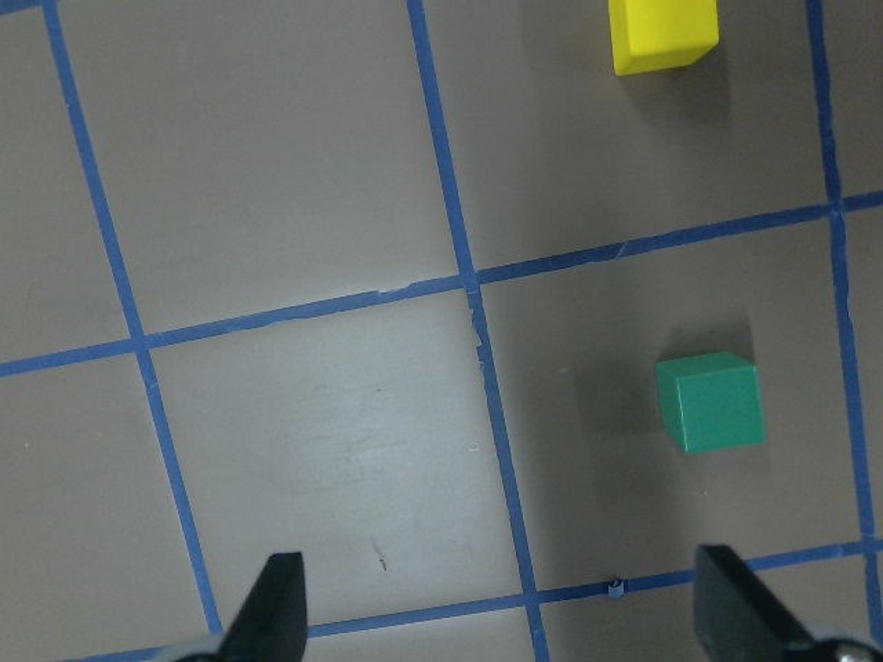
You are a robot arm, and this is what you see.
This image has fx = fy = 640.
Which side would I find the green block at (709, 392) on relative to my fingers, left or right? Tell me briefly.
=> The green block at (709, 392) lies to the gripper's right.
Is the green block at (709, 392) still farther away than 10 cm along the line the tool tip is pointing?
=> yes
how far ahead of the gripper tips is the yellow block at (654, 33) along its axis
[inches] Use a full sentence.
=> Only counting the approach direction, the yellow block at (654, 33) is forward of the fingertip plane by 8.7 in.
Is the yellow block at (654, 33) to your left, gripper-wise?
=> no
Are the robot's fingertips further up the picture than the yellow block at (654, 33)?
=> No.
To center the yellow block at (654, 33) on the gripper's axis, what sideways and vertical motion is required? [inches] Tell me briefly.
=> It's 4.0 in to the right and 7.9 in up.
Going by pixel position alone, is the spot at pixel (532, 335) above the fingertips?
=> Yes.
